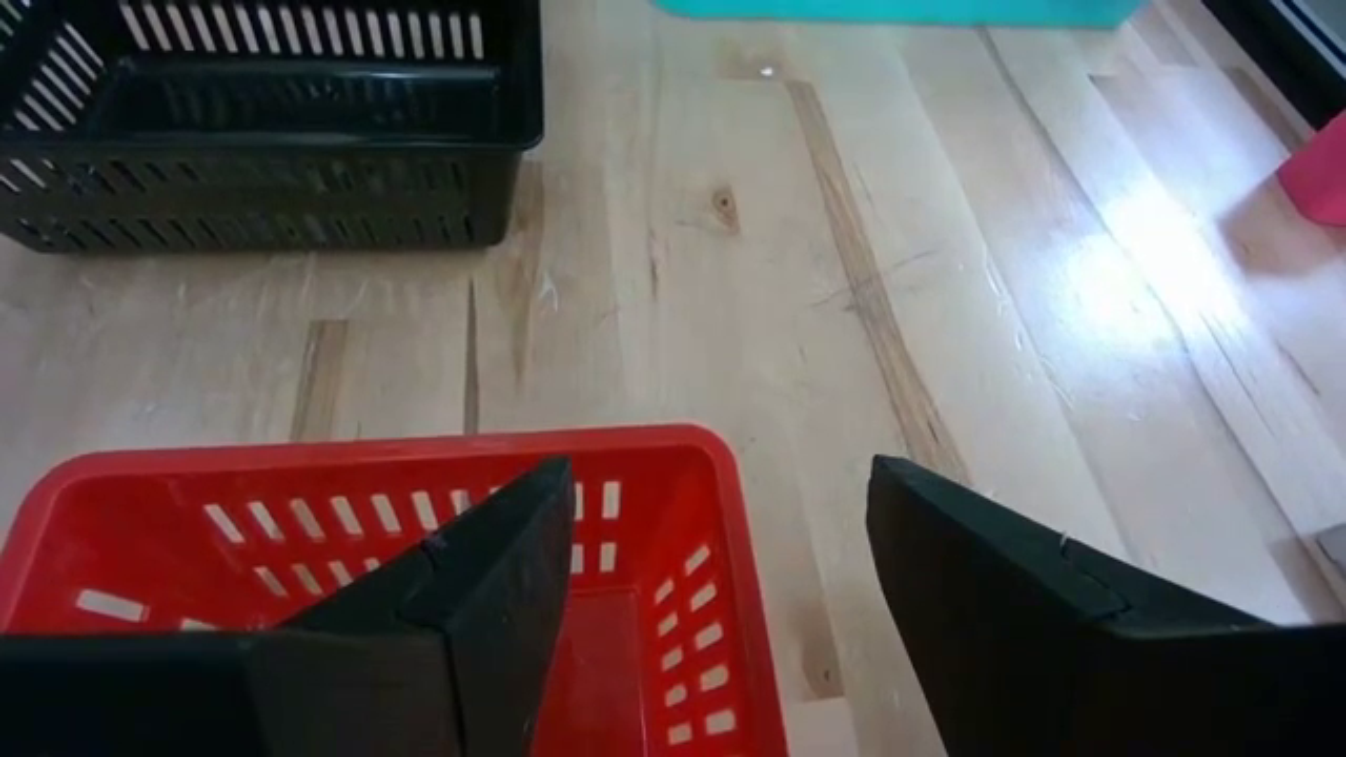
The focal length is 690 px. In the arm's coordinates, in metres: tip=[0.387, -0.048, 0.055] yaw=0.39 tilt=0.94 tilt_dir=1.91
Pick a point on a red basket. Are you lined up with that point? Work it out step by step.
Red basket: at (190, 537)
Going straight down, the gripper lands at: (723, 516)
Offset right in the image ≈ -0.096 m
Offset up in the image ≈ -0.002 m
Image right, in the arm's axes = (cos(yaw), sin(yaw)) = (cos(0.39), sin(0.39)) = (0.925, 0.380)
Image up, in the arm's axes = (-sin(yaw), cos(yaw)) = (-0.380, 0.925)
Move = offset right · image right + offset up · image up = -0.096 · (0.925, 0.380) + (-0.002) · (-0.380, 0.925) = (-0.088, -0.038) m
Goal = tip + move = (0.387, -0.048) + (-0.088, -0.038) = (0.299, -0.086) m
Distance to move = √((-0.088)² + (-0.038)²) = 0.096 m
Lined up (within 0.02 m)? 0.096 ≥ 0.02, so no
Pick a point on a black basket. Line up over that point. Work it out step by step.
Black basket: at (179, 112)
Going straight down, the gripper lands at: (723, 516)
Offset right in the image ≈ -0.172 m
Offset up in the image ≈ 0.153 m
Image right, in the arm's axes = (cos(yaw), sin(yaw)) = (cos(0.39), sin(0.39)) = (0.925, 0.380)
Image up, in the arm's axes = (-sin(yaw), cos(yaw)) = (-0.380, 0.925)
Move = offset right · image right + offset up · image up = -0.172 · (0.925, 0.380) + 0.153 · (-0.380, 0.925) = (-0.217, 0.076) m
Goal = tip + move = (0.387, -0.048) + (-0.217, 0.076) = (0.170, 0.028) m
Distance to move = √((-0.217)² + 0.076²) = 0.230 m
Lined up already (within 0.02 m)? 0.230 ≥ 0.02, so no
